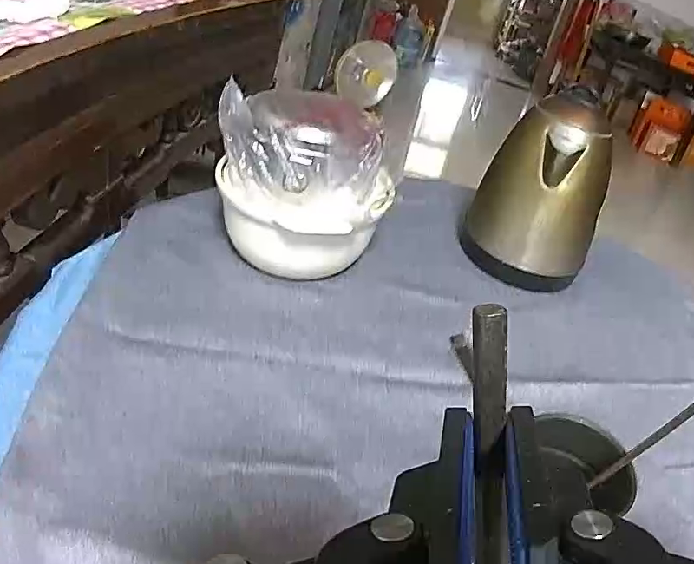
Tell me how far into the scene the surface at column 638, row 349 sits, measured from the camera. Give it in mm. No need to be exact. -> The distance from the camera to the surface at column 638, row 349 is 528 mm.
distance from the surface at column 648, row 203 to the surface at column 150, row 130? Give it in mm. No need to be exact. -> Measured point to point, the surface at column 648, row 203 and the surface at column 150, row 130 are 2827 mm apart.
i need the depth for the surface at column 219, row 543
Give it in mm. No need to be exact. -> In camera coordinates, the surface at column 219, row 543 has a depth of 298 mm.
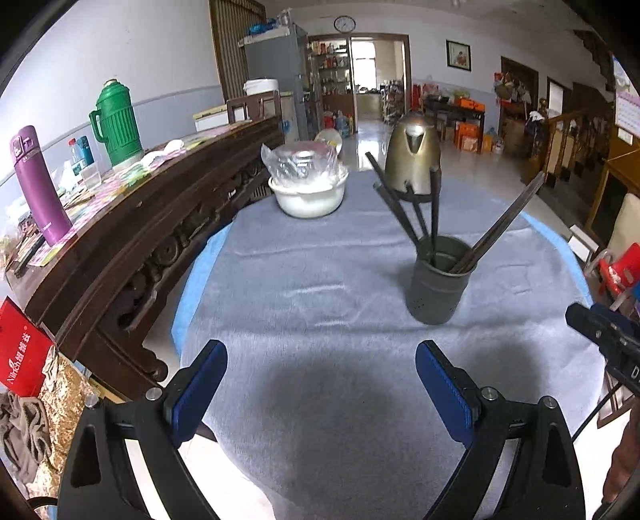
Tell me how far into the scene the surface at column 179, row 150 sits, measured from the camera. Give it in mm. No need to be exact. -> The distance from the camera to the surface at column 179, row 150 is 470 mm.
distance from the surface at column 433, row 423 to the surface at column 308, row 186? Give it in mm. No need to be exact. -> Measured point to point, the surface at column 433, row 423 and the surface at column 308, row 186 are 450 mm apart.
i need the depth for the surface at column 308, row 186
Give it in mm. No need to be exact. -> In camera coordinates, the surface at column 308, row 186 has a depth of 468 mm.
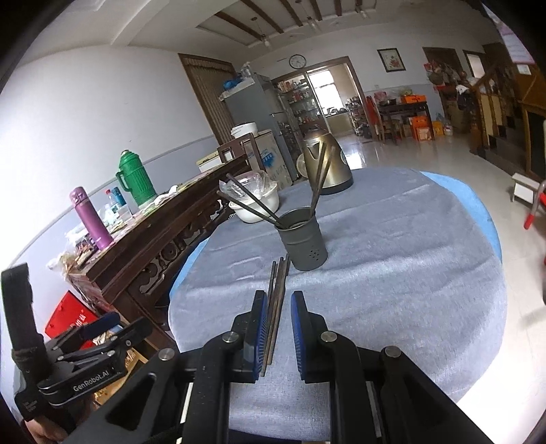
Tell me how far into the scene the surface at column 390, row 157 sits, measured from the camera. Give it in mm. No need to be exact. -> The distance from the camera to the surface at column 390, row 157 is 2567 mm.
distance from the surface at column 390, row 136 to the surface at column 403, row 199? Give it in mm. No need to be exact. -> Measured point to point, the surface at column 390, row 136 and the surface at column 403, row 199 are 4091 mm apart.
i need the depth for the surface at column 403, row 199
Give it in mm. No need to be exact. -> In camera coordinates, the surface at column 403, row 199 has a depth of 472 mm.
